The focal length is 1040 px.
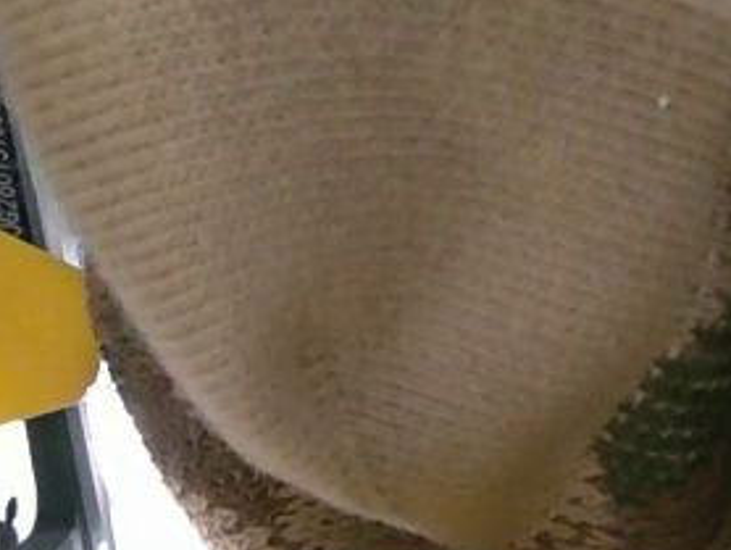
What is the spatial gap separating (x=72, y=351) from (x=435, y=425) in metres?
0.071

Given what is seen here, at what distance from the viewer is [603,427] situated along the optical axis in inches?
2.92

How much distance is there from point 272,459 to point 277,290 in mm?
12

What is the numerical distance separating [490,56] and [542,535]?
0.037 meters

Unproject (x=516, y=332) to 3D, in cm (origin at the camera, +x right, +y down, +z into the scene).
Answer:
(1.0, 0.4, 7.1)

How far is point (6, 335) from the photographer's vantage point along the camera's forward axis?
12.3 centimetres

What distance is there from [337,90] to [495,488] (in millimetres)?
31

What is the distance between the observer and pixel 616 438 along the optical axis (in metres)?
0.074

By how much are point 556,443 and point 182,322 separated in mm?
28

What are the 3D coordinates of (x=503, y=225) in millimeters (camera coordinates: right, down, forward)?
(9, -3, 69)

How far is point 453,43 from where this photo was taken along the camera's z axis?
0.065 metres

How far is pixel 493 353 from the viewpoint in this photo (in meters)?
0.071

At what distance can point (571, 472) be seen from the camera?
76 millimetres

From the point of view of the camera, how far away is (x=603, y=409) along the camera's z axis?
0.241ft

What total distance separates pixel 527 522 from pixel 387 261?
24 mm

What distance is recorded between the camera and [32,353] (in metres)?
0.126

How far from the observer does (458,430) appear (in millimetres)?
72

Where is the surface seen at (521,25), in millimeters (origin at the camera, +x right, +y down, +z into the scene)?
(10, -16, 65)
